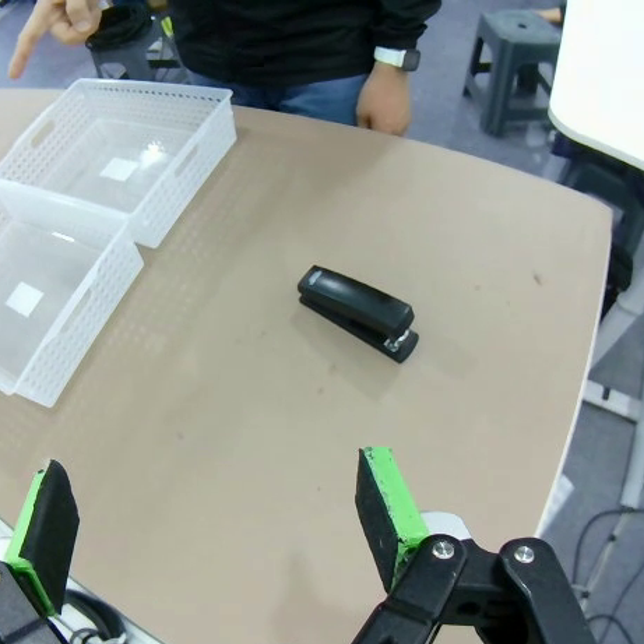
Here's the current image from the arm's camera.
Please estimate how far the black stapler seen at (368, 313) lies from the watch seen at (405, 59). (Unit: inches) roughly 15.0 in
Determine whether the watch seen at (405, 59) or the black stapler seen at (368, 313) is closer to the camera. Pretty sure it's the black stapler.
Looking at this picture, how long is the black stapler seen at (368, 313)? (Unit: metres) That's around 0.118 m.
